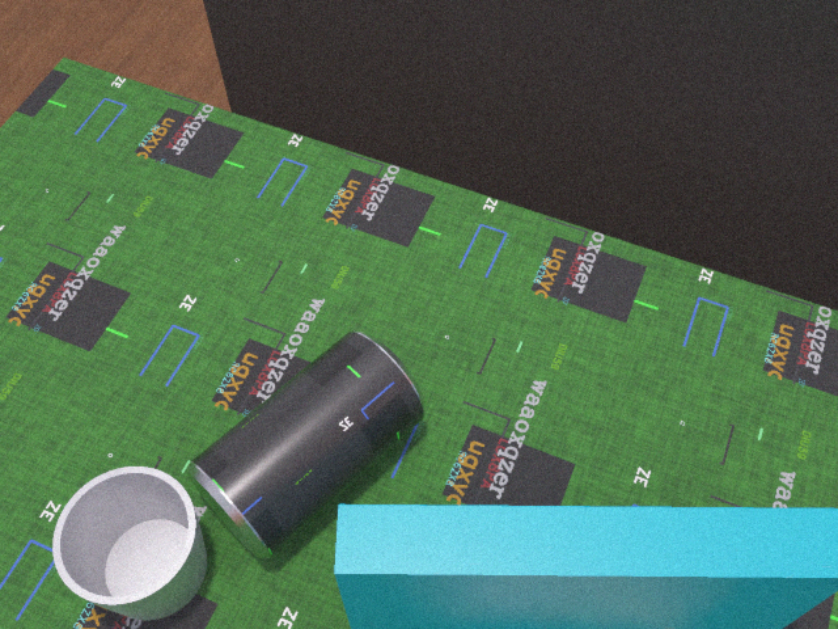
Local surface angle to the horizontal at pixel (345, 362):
16 degrees
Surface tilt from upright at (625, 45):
0 degrees
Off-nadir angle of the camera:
32 degrees
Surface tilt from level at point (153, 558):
0 degrees
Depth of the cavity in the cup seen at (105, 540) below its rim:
5 cm
